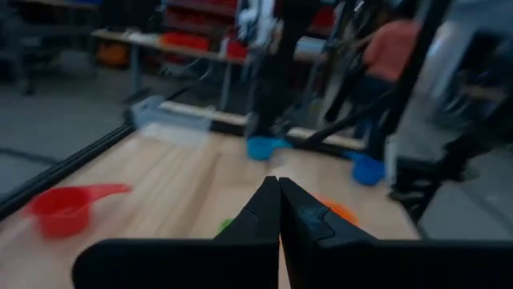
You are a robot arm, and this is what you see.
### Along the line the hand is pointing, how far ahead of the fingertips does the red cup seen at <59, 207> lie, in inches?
10.0

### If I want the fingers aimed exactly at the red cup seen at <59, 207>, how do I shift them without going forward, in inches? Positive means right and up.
-12.9, -6.8

